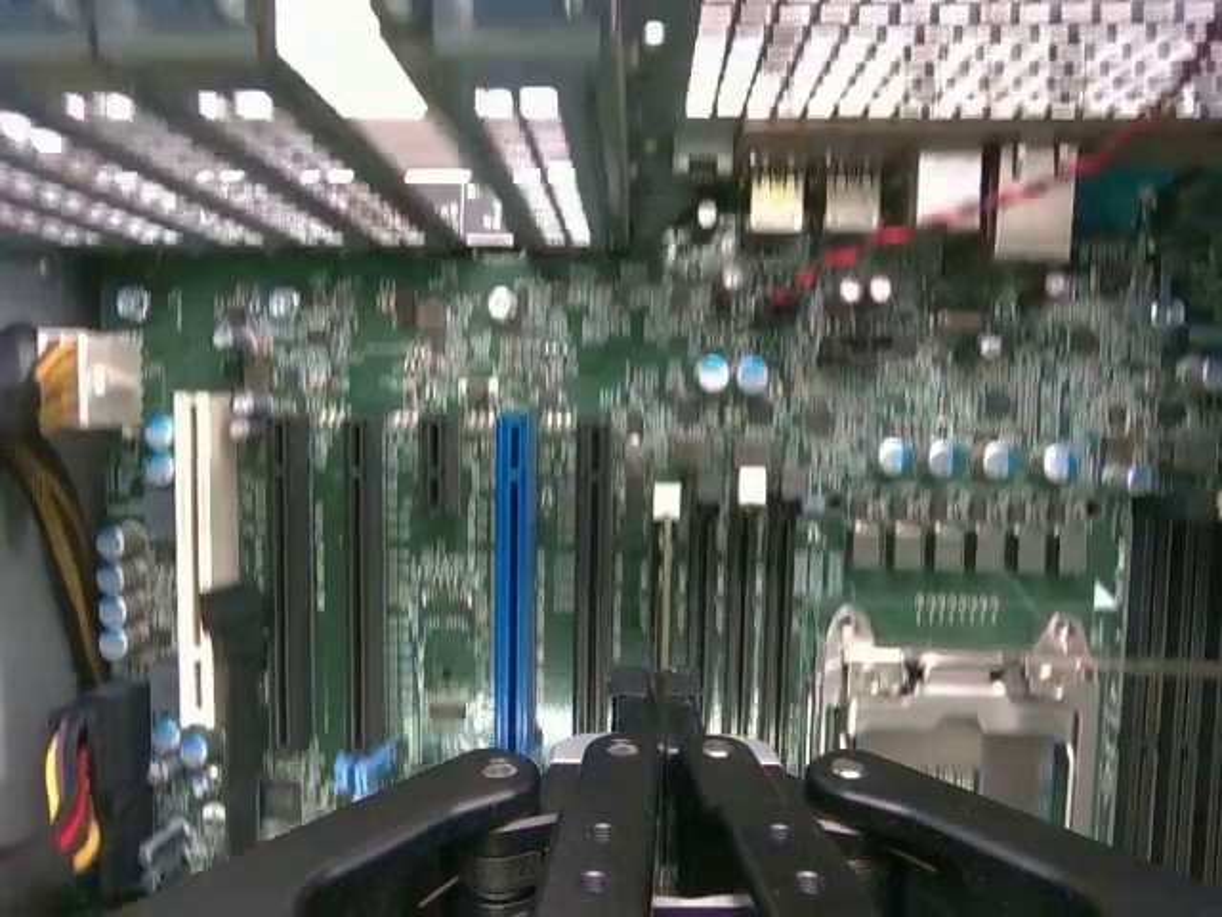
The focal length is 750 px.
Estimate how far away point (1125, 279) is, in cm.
19.1
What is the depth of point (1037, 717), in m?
0.19
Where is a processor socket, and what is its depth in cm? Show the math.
Pixel: (1003, 725)
Edges: (818, 714), (1099, 725)
Size in pixels = √((1099 - 818)² + (725 - 714)²) = 281 px
Real size ≈ 7.4 cm
Depth = focal length × real size / size in pixels = 750 × 7.4 / 281 = 19.8 cm
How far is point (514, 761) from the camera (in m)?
0.10
